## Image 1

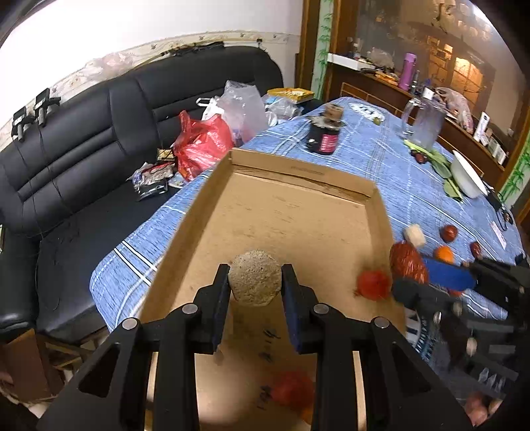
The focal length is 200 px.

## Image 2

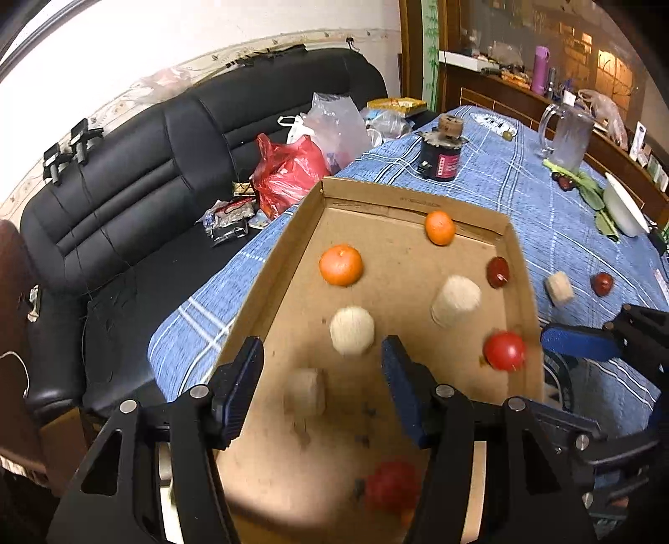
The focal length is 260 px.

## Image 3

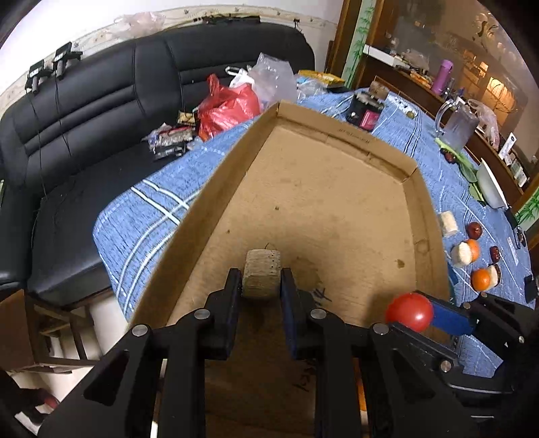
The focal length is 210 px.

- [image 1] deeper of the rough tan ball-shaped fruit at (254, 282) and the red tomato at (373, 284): the red tomato
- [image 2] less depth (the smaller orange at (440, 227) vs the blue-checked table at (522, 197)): the smaller orange
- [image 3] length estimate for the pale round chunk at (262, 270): 0.03 m
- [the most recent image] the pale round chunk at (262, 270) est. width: 0.02 m
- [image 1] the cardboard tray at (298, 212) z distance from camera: 0.24 m
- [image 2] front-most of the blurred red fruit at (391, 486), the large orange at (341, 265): the blurred red fruit
